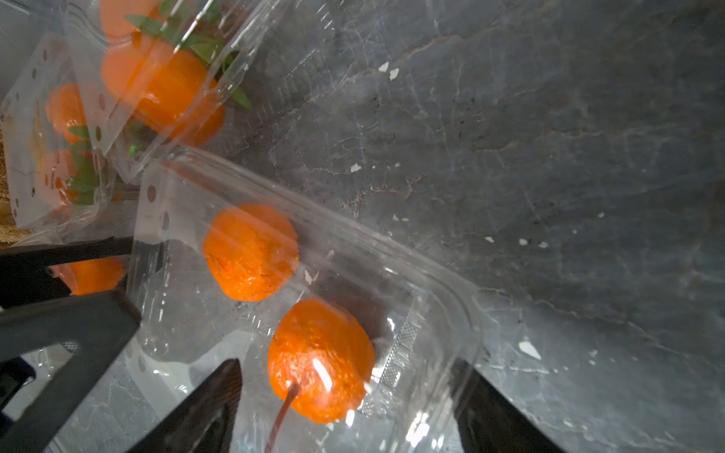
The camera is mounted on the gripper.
camera proximity point (276,80) vs point (74,429) - Point (276,80)
less depth (point (310,213) vs point (622,123)) - Point (622,123)
far object point (580,14) vs point (186,64) - Point (186,64)
range point (276,80) to point (310,213) - 89 millimetres
point (74,429)–point (186,64) distance - 573 millimetres
point (615,416) distance to camera - 104 millimetres
spatial distance point (615,416) to point (622,123) - 110 millimetres
